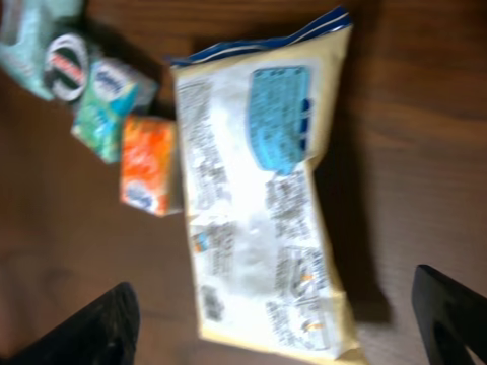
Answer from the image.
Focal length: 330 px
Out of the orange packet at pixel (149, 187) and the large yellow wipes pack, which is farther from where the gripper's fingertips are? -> orange packet
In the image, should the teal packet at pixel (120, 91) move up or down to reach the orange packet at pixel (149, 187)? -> down
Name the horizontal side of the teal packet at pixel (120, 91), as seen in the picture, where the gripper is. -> right
